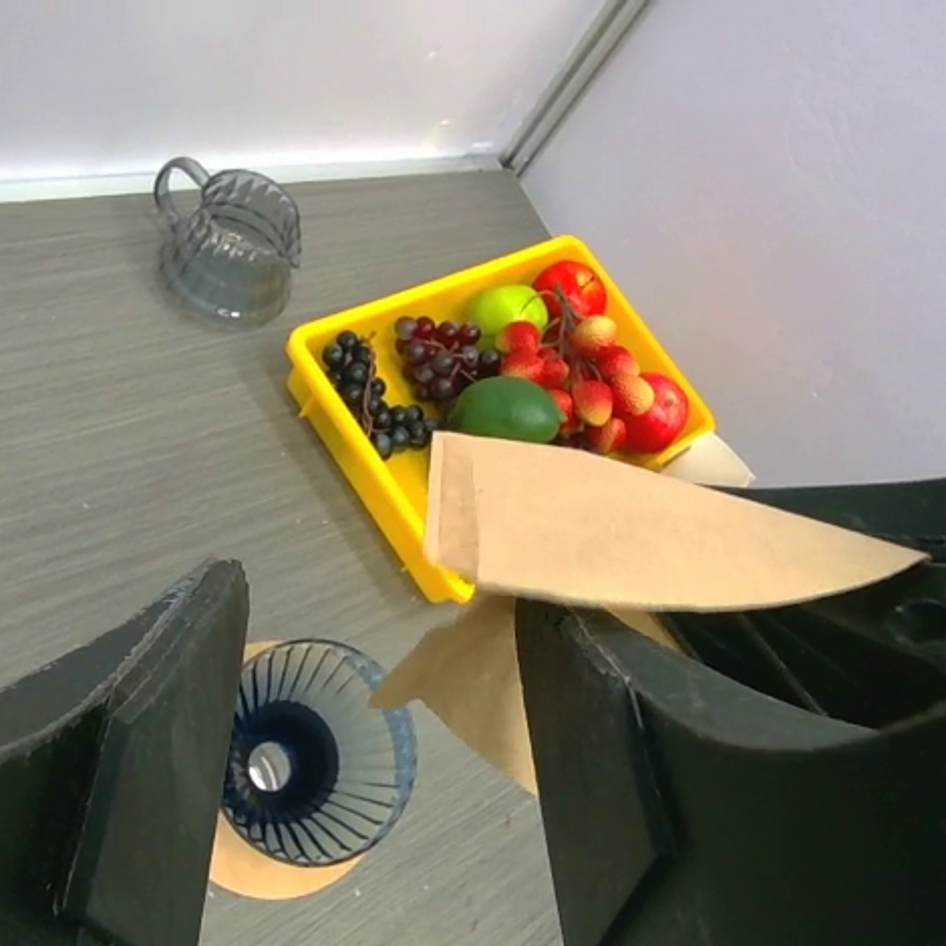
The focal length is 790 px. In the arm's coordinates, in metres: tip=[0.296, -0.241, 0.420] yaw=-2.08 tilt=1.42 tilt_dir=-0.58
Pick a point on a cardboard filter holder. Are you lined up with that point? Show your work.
Cardboard filter holder: pixel (536, 522)
Spot straight below the gripper: (109, 830)
Error right in the image: about 0.016 m
Error up in the image: about 0.003 m
Image right, in the arm's axes = (cos(yaw), sin(yaw)) = (cos(-2.08), sin(-2.08)) = (-0.487, -0.873)
Image up, in the arm's axes = (-sin(yaw), cos(yaw)) = (0.873, -0.487)
Move = error right * image right + error up * image up = 0.016 * (-0.487, -0.873) + 0.003 * (0.873, -0.487) = (-0.005, -0.015) m
New position = tip + move = (0.296, -0.241) + (-0.005, -0.015) = (0.291, -0.256) m
Distance to move = sqrt((-0.005)^2 + (-0.015)^2) = 0.016 m
Lined up (within 0.02 m)? 0.016 < 0.02, so yes
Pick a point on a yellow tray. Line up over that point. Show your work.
Yellow tray: pixel (391, 488)
Spot straight below the gripper: (109, 830)
Error right in the image: about 0.152 m
Error up in the image: about 0.233 m
Image right, in the arm's axes = (cos(yaw), sin(yaw)) = (cos(-2.08), sin(-2.08)) = (-0.487, -0.873)
Image up, in the arm's axes = (-sin(yaw), cos(yaw)) = (0.873, -0.487)
Move = error right * image right + error up * image up = 0.152 * (-0.487, -0.873) + 0.233 * (0.873, -0.487) = (0.129, -0.246) m
New position = tip + move = (0.296, -0.241) + (0.129, -0.246) = (0.425, -0.487) m
Distance to move = sqrt(0.129^2 + (-0.246)^2) = 0.278 m
Already lined up (within 0.02 m)? 0.278 >= 0.02, so no
